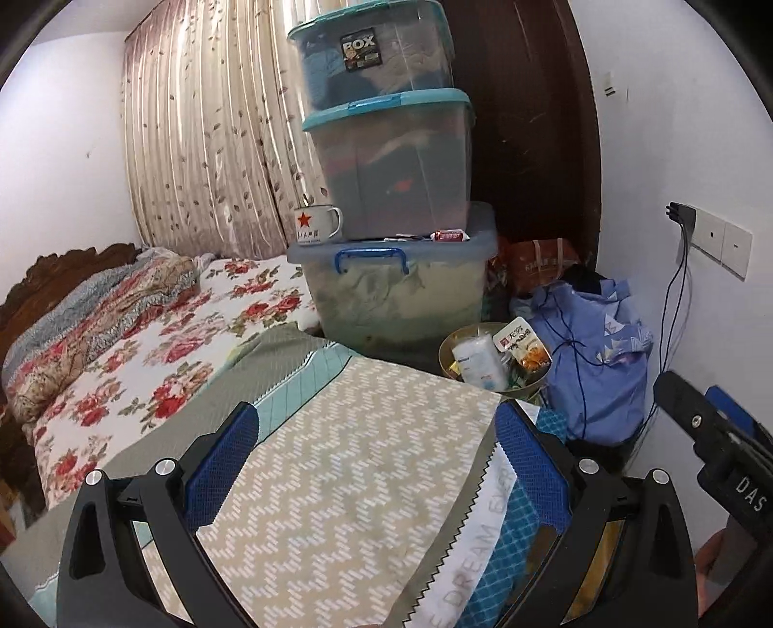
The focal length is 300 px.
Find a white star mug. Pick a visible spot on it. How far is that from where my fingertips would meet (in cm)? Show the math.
Where the fingertips would meet: at (378, 401), depth: about 13.1 cm
White star mug: at (317, 224), depth: about 61.7 cm
Forward = object depth - fingertip depth = 61.7 - 13.1 = 48.6 cm
Right of the fingertips: about -13.5 cm
Down from the fingertips: about -25.3 cm
Straight-line distance = sqrt(forward^2 + right^2 + down^2) = sqrt(48.6^2 + (-13.5)^2 + (-25.3)^2) = 56.4 cm
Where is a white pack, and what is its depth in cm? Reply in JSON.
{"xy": [478, 360], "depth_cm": 43.8}
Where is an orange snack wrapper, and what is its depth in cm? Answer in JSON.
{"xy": [523, 346], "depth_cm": 51.1}
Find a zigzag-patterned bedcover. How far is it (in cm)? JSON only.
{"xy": [348, 483], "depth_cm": 31.6}
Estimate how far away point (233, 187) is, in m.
1.335
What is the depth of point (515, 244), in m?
1.158
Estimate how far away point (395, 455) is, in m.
0.347
